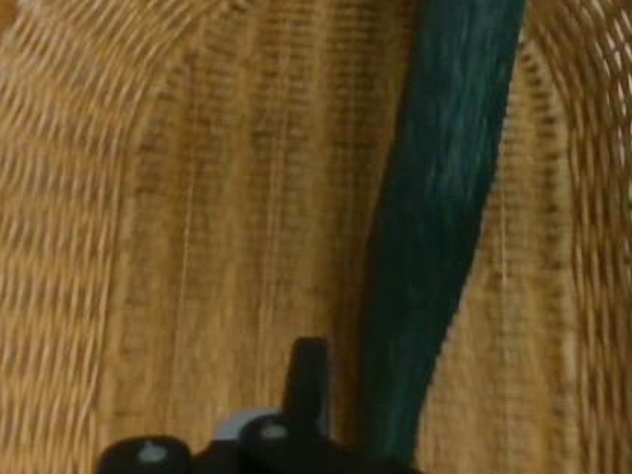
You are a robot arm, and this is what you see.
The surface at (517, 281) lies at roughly 340 millimetres from the camera.
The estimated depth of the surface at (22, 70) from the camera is 354 millimetres.
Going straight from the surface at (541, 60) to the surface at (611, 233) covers 78 millimetres.
